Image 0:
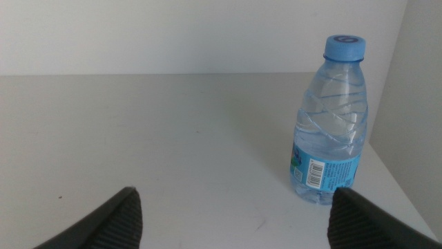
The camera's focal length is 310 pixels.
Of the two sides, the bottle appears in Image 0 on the right.
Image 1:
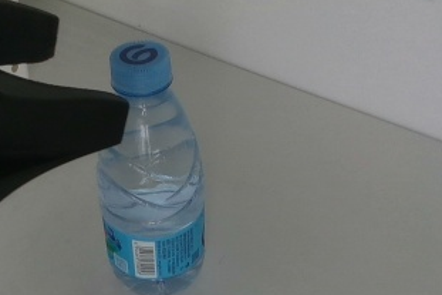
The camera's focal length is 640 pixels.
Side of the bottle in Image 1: left.
